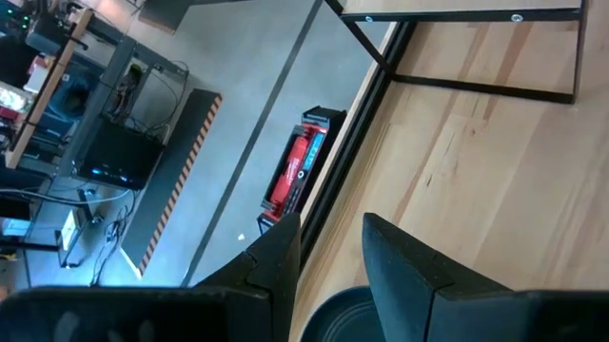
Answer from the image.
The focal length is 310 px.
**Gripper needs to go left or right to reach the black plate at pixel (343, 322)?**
Right.

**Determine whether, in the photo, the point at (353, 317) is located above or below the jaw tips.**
Below.

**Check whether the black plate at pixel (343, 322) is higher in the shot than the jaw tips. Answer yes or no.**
No.

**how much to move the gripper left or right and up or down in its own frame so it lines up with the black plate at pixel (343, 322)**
33 millimetres right; 229 millimetres down.

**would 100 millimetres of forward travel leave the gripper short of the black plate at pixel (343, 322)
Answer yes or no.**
Yes.

